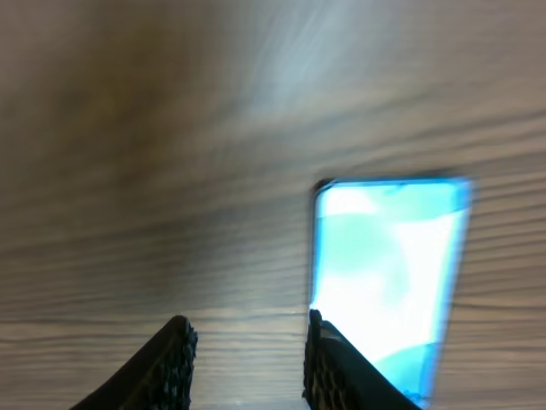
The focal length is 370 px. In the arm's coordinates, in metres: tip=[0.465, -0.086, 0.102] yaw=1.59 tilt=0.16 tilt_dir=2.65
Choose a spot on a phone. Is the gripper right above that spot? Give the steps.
Phone: at (391, 221)
Where the gripper would land: (237, 207)
Offset right in the picture ~ 0.082 m
Offset up in the picture ~ -0.006 m
Picture right, in the arm's axes = (cos(yaw), sin(yaw)) = (cos(1.59), sin(1.59)) = (-0.019, 1.000)
Picture up, in the arm's axes = (-sin(yaw), cos(yaw)) = (-1.000, -0.019)
Move = offset right * picture right + offset up * picture up = 0.082 * (-0.019, 1.000) + (-0.006) * (-1.000, -0.019) = (0.004, 0.082) m
Target = tip + move = (0.465, -0.086) + (0.004, 0.082) = (0.469, -0.004) m
Length of the move = sqrt(0.004**2 + 0.082**2) = 0.082 m
Lined up (within 0.02 m)? 0.082 >= 0.02, so no
